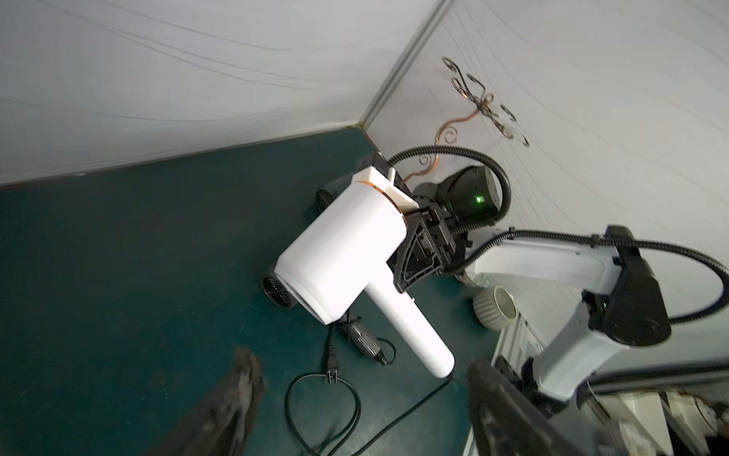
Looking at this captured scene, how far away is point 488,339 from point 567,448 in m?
0.724

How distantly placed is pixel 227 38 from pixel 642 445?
4.101 ft

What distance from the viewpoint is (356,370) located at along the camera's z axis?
46.9 centimetres

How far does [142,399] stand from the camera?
0.314 metres

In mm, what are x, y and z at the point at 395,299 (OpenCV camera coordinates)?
(31, 67, 268)

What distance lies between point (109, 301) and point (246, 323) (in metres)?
0.168

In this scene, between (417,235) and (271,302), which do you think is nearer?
(417,235)

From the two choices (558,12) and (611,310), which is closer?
(611,310)

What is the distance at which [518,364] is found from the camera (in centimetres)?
71.1

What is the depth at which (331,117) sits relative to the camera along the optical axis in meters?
0.760

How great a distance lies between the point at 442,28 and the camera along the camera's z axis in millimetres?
691

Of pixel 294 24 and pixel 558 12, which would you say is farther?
pixel 558 12

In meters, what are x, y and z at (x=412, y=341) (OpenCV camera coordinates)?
(0.052, 0.115, 0.293)

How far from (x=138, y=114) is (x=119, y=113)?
0.023 meters

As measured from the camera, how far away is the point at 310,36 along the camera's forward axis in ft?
1.589

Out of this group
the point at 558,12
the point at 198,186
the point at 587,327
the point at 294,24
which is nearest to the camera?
the point at 587,327

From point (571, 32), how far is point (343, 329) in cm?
73.8

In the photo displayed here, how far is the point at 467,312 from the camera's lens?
2.302 ft

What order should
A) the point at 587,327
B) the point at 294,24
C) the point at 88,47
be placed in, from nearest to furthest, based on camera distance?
the point at 88,47 < the point at 587,327 < the point at 294,24

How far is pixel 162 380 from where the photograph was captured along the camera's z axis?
331mm

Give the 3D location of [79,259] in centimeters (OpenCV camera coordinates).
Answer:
(-37.0, 3.8, 34.2)

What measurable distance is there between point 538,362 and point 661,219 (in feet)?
1.343

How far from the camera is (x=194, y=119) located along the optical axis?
45.6 cm
